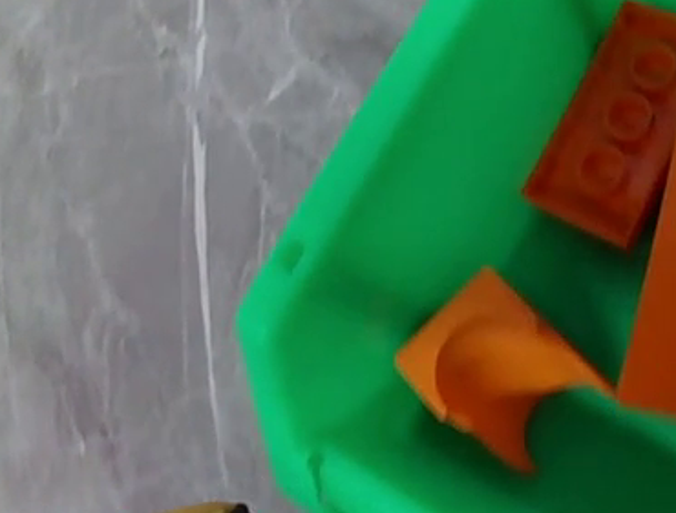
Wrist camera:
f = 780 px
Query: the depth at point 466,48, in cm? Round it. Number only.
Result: 15
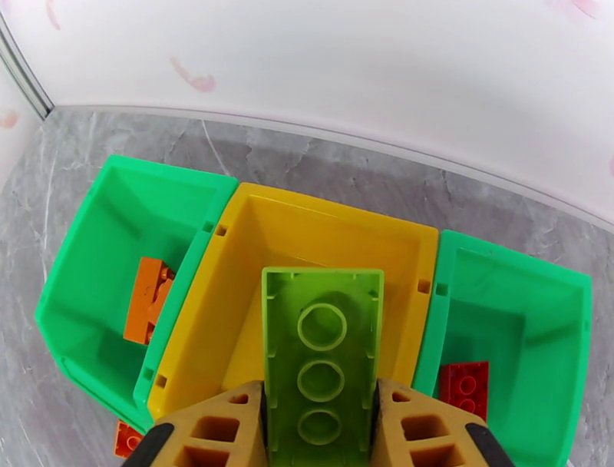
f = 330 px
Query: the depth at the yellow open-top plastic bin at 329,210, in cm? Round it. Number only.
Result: 18
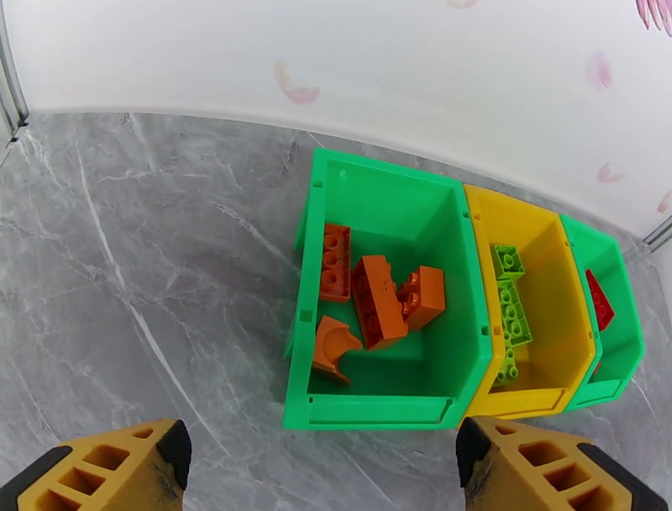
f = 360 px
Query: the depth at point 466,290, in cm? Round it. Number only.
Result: 22
